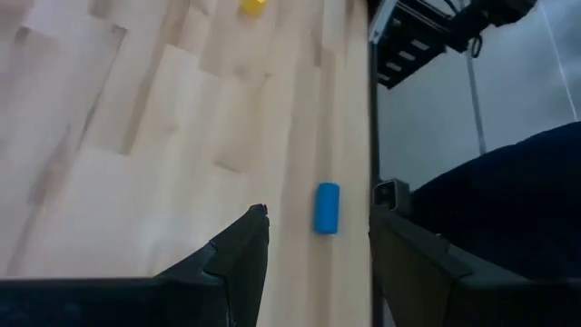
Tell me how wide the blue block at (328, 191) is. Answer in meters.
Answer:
0.029 m
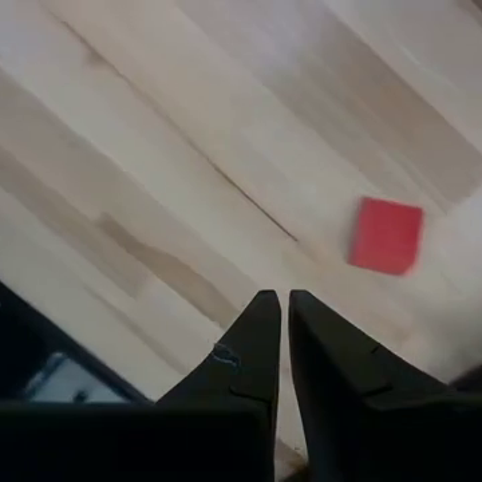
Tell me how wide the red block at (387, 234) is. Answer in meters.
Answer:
0.031 m
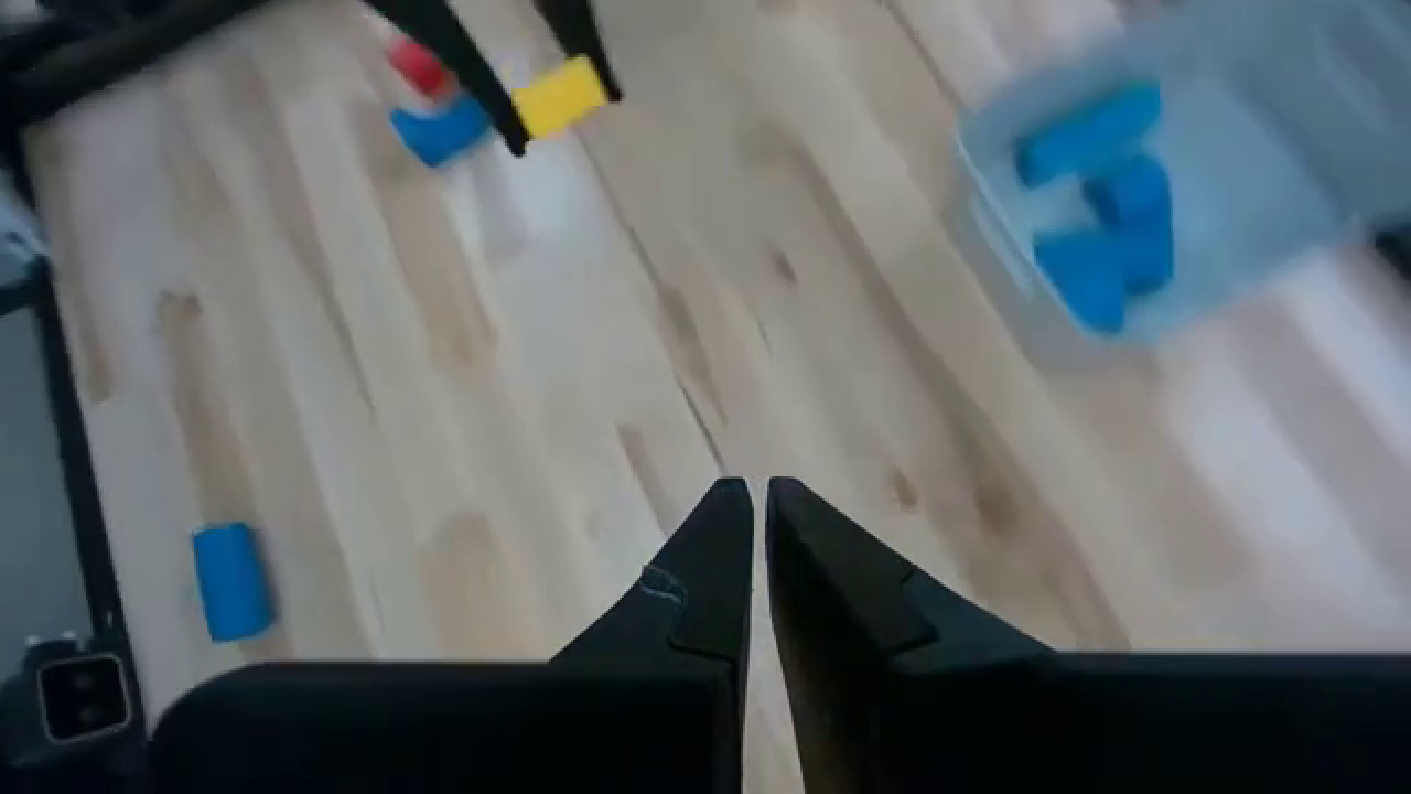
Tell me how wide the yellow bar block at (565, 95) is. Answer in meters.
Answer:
0.019 m
